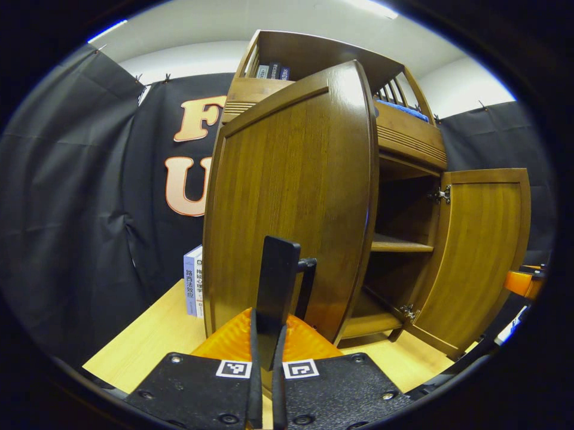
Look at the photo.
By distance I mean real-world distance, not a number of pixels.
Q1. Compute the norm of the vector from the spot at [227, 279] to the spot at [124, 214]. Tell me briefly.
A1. Roughly 83.1cm in a straight line.

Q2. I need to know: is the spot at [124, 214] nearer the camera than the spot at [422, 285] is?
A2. no

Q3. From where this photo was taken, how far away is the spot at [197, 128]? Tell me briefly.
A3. About 78.6cm.

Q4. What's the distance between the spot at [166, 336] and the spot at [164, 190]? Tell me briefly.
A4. ~75.8cm

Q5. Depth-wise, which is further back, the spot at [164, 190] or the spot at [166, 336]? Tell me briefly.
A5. Looks like the spot at [164, 190].

